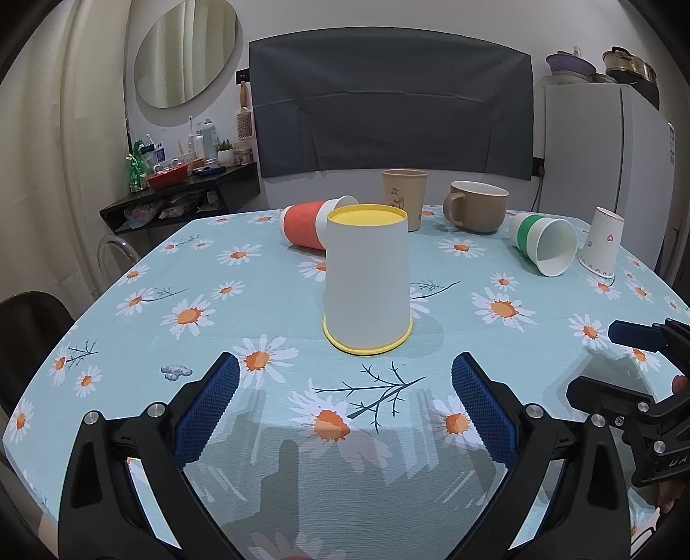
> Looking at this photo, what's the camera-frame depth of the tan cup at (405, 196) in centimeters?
35.0
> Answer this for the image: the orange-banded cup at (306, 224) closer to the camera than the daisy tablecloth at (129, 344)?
nope
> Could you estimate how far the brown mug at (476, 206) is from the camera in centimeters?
34.3
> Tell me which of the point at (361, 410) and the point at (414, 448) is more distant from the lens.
point at (361, 410)
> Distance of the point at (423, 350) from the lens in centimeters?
18.3
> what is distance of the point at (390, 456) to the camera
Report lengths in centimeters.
11.7
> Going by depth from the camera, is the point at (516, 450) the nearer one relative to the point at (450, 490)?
yep
